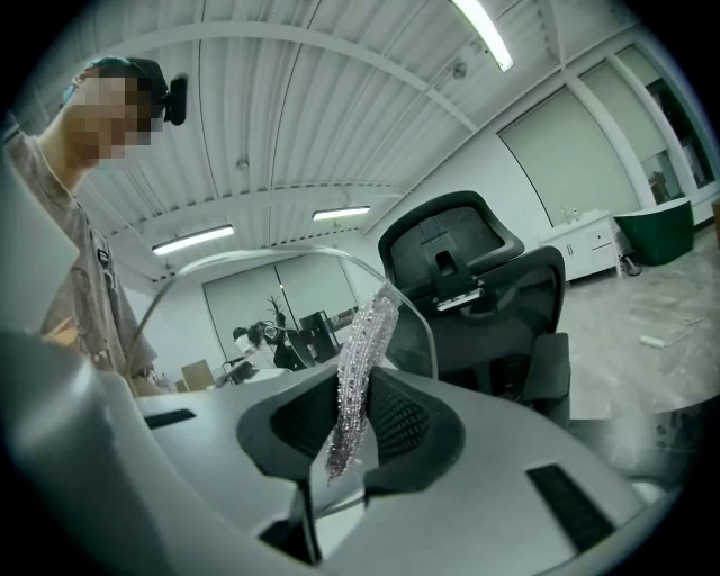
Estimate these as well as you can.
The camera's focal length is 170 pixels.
Tell me the distance from the viewpoint to pixel (367, 208). Measure in m.

3.15m

Is it pixel (210, 347) or pixel (237, 201) that's farther from the camera?

Pixel (210, 347)

Can you measure pixel (210, 347) to pixel (367, 208) in m?

4.35m

Less than 0.8m between the lens and pixel (271, 147)? Write 1 for yes and 0 for no.

0

Which has the larger distance to the camera, pixel (422, 142) or pixel (357, 251)?

Pixel (357, 251)

Please tell me the depth of pixel (322, 160) as seen from the camera. Measure in m.

1.97m

